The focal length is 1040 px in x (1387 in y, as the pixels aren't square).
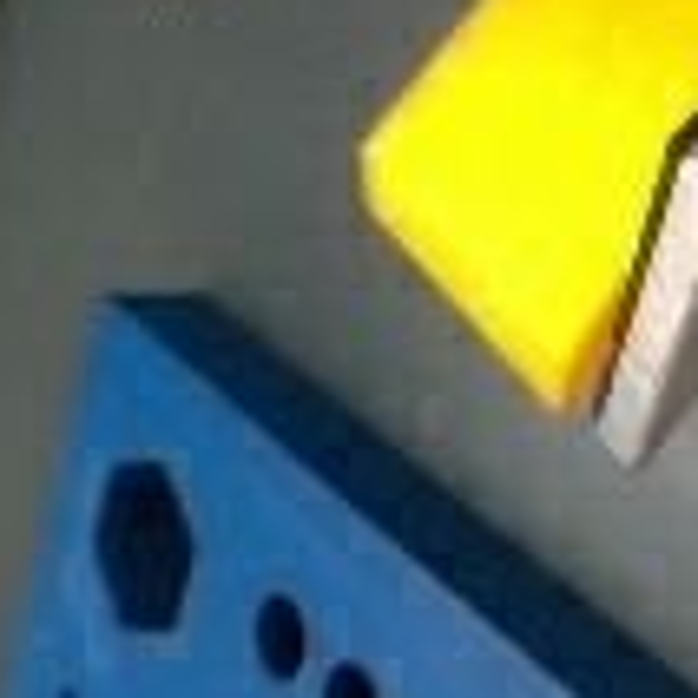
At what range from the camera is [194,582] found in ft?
1.013

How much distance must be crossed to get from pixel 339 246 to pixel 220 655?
4.12 inches

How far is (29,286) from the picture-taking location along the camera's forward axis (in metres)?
0.416

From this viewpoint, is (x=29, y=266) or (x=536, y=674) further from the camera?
(x=29, y=266)

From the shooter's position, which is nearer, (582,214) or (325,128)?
(582,214)

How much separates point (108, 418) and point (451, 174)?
0.165m

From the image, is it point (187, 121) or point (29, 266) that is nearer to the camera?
point (187, 121)

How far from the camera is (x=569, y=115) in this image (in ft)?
0.653

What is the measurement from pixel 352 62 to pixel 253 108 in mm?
41

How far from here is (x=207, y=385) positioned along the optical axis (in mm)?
305

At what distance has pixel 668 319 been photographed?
11.8 cm

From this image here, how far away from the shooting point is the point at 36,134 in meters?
0.412

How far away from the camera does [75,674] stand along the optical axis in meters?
0.336

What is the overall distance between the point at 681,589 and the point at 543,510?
0.042 meters

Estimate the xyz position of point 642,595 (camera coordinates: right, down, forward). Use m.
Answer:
(0.081, 0.052, 0.288)

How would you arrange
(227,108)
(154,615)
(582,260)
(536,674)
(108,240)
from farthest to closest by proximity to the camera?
(108,240), (227,108), (154,615), (536,674), (582,260)

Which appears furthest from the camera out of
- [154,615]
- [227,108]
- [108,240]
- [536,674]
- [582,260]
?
[108,240]

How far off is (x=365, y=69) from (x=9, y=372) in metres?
0.188

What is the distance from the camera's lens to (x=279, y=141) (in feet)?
1.146

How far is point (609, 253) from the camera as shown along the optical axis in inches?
7.48

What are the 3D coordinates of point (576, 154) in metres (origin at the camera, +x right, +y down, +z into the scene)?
(0.043, -0.028, 0.197)

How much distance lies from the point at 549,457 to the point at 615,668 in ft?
0.169

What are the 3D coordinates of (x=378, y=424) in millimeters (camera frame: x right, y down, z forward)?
(9, 18, 332)
